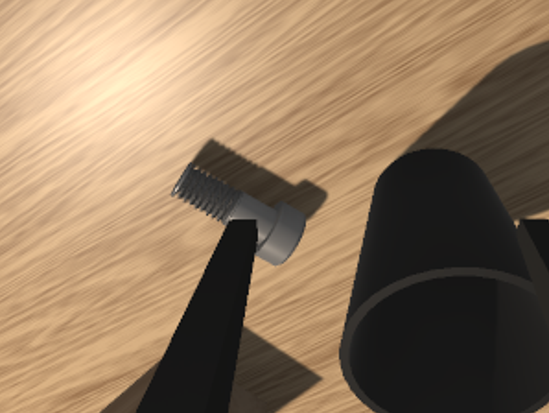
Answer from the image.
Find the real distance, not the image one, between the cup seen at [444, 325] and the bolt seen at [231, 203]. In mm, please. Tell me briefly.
96 mm or so.
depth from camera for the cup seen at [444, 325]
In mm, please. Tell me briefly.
Roughly 227 mm from the viewpoint.
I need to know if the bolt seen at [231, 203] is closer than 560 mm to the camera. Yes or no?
yes
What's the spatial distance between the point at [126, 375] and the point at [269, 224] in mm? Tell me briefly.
I get 145 mm.
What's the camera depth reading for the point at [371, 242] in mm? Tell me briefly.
Estimated at 199 mm.
